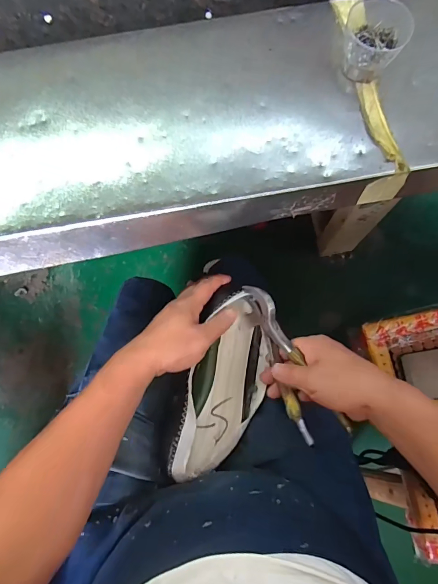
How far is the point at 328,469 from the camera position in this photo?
1.374 ft

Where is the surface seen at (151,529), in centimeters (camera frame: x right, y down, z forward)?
(-6.7, 23.5, 35.3)

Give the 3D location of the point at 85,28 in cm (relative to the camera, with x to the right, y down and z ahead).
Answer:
(-16.9, -33.3, 48.0)

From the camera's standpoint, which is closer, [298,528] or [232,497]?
[298,528]

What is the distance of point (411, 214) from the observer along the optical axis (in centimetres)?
110.8

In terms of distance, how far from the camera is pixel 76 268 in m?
1.103

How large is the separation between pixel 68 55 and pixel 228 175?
23.5cm

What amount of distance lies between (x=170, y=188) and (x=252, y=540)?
34.2 centimetres

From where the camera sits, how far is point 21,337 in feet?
3.503

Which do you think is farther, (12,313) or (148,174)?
(12,313)

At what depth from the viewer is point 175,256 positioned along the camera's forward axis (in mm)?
1103

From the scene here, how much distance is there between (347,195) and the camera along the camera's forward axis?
39.5 centimetres

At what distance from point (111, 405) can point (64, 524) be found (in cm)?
10.3

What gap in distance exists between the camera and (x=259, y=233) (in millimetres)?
1069

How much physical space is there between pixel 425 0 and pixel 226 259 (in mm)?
742

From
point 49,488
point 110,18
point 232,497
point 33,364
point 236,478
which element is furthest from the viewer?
point 33,364

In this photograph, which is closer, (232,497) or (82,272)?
(232,497)

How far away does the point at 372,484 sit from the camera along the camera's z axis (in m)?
0.681

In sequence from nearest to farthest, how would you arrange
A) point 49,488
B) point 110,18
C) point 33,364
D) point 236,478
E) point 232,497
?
point 49,488 < point 232,497 < point 236,478 < point 110,18 < point 33,364

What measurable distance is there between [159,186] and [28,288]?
2.853ft

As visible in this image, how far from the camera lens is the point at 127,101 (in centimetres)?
41.0

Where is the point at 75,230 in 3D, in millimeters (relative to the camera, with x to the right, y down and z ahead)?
(-149, -63, 384)

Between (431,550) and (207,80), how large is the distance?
27.18 inches
